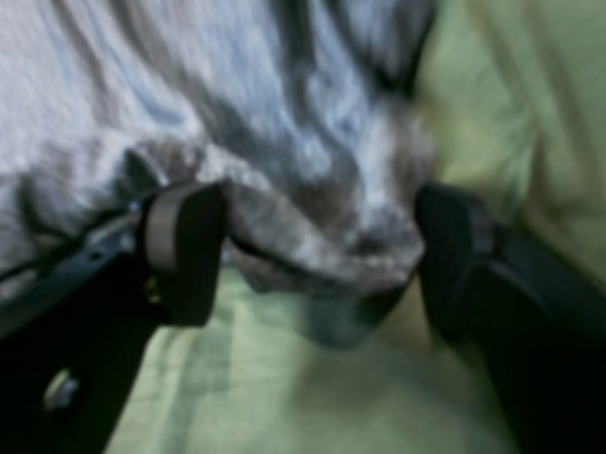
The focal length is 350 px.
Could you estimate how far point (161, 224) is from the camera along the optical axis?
0.257ft

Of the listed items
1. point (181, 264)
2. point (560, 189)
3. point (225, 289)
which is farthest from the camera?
point (225, 289)

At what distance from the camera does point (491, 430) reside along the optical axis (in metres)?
0.110

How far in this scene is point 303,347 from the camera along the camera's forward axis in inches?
5.19

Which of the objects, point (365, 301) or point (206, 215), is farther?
point (365, 301)

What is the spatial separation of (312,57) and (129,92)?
0.332 feet

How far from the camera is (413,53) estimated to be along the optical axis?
0.134 m

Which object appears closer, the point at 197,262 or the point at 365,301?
the point at 197,262

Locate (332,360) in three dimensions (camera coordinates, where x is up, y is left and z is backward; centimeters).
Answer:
(-5.0, -1.1, -12.8)

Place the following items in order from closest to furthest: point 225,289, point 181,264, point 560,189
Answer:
1. point 181,264
2. point 560,189
3. point 225,289

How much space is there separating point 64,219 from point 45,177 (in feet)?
0.053

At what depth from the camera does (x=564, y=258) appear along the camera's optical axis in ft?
0.337

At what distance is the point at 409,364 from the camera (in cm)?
12.1

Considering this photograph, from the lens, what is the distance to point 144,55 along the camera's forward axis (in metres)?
0.176

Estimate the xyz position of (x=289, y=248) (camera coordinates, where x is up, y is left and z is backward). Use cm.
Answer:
(-0.6, 0.4, -9.3)

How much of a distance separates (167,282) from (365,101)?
0.269 feet

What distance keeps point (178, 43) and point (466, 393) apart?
208mm

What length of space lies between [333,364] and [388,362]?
0.020 meters

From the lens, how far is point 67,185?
0.403ft

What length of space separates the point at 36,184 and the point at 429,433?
0.160m

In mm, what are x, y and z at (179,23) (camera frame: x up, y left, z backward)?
(110, 66, -188)

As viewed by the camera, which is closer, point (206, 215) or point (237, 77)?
point (206, 215)

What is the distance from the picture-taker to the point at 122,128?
17.7cm
